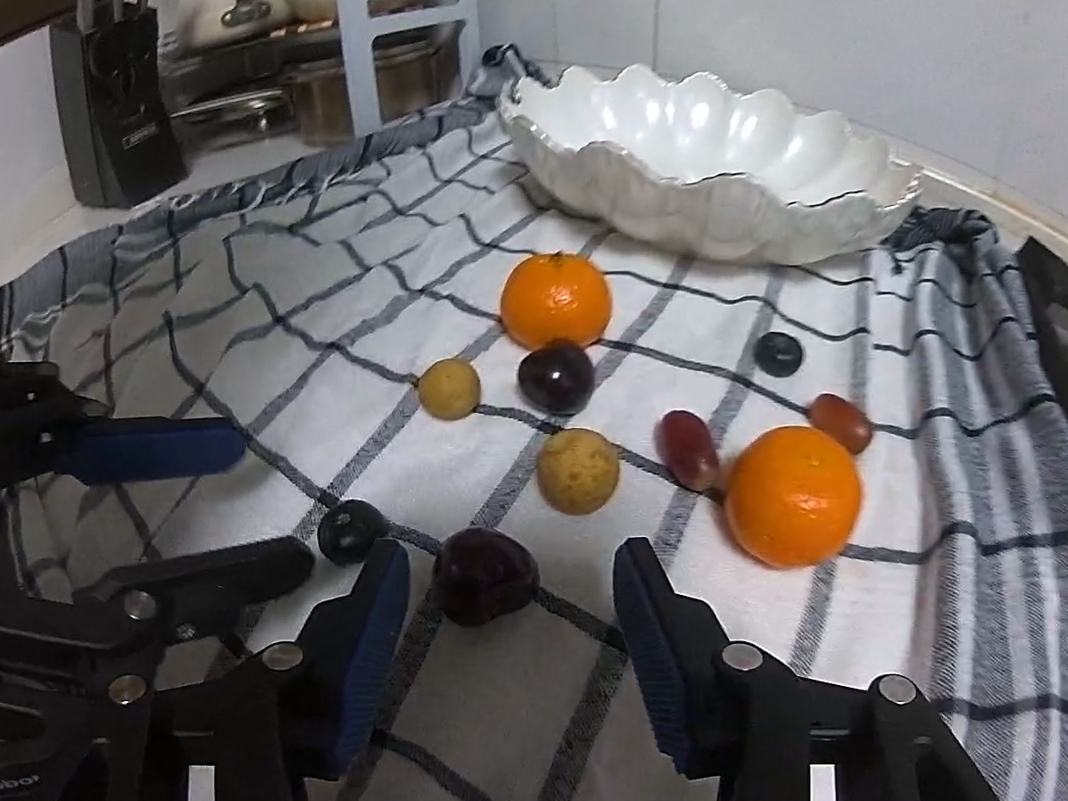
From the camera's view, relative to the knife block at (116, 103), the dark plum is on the right.
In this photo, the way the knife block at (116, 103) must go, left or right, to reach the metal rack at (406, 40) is right.
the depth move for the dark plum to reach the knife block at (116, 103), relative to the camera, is farther
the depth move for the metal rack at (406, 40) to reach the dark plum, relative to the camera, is closer
